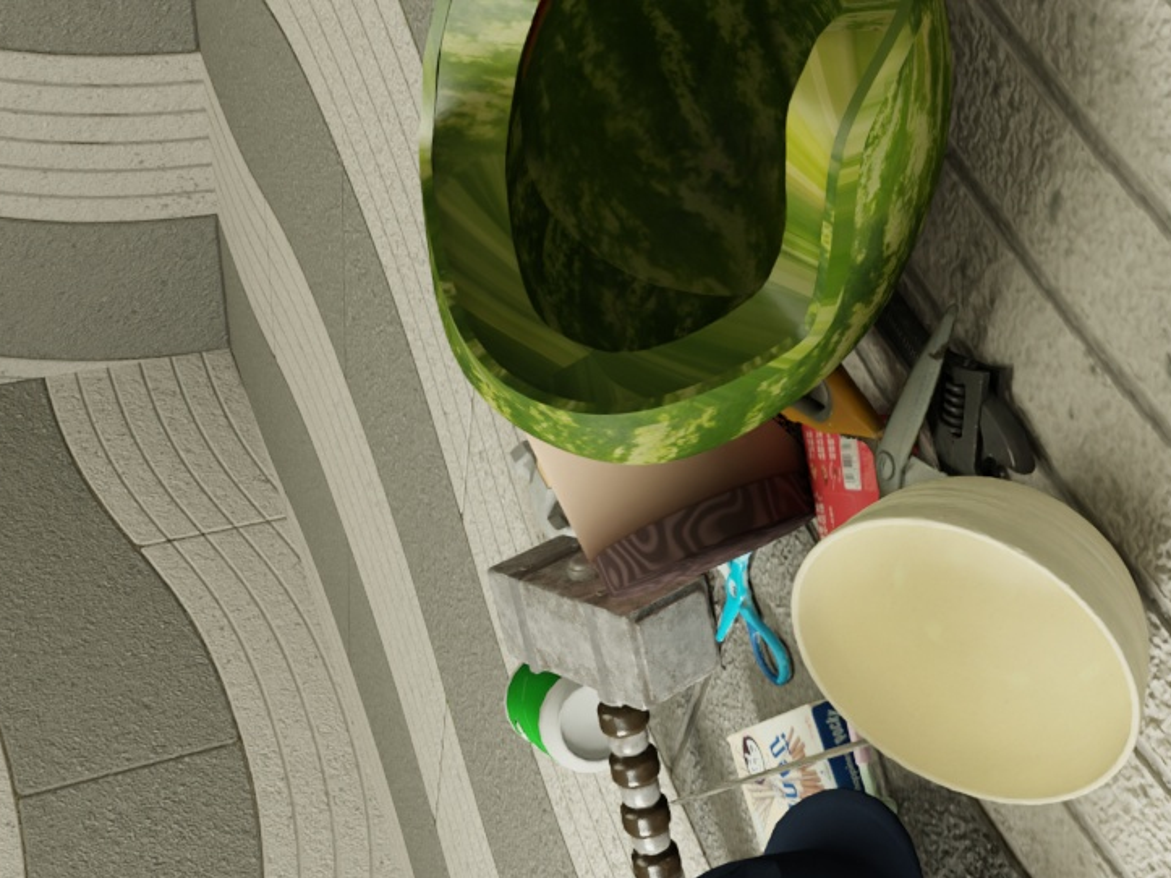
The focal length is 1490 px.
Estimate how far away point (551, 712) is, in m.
1.228
